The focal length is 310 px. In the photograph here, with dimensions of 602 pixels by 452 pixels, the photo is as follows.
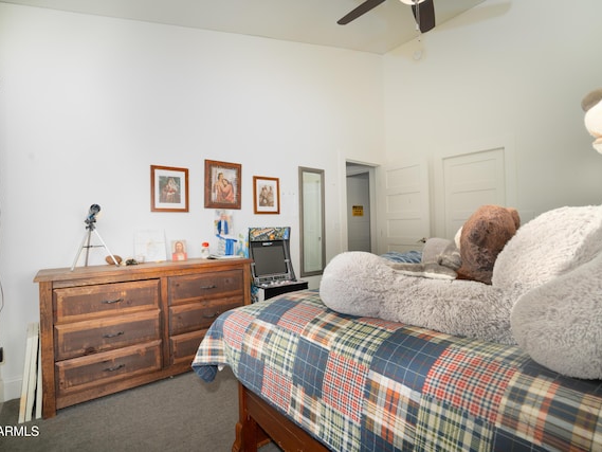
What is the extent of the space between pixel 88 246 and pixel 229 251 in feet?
3.56

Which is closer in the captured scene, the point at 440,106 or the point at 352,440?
the point at 352,440

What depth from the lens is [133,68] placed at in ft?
8.69

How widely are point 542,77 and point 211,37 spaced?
131 inches

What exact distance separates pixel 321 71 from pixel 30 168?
122 inches

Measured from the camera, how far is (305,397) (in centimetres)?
98

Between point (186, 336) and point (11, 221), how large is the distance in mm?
1439

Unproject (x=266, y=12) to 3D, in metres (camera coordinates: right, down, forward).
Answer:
(-0.33, -2.03, 2.98)

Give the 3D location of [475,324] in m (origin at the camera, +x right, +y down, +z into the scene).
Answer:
(0.44, 0.25, 0.80)

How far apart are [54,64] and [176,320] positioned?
2.10 m

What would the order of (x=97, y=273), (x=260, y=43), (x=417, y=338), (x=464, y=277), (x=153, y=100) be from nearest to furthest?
(x=417, y=338), (x=464, y=277), (x=97, y=273), (x=153, y=100), (x=260, y=43)

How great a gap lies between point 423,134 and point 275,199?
2202 mm

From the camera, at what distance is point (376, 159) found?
14.6 ft

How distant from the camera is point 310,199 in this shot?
380 centimetres

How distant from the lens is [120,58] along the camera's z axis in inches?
102

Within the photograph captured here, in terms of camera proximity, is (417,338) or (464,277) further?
(464,277)

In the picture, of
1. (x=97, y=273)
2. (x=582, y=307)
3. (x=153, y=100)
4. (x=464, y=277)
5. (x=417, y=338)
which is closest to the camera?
(x=582, y=307)

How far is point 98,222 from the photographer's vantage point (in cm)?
246

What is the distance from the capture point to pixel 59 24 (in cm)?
237

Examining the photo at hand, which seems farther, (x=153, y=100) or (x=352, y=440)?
(x=153, y=100)

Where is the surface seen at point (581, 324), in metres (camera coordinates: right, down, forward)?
(0.48, 0.17, 0.53)

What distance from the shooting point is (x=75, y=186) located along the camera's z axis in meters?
2.39

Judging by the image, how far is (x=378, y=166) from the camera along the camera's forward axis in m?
4.54
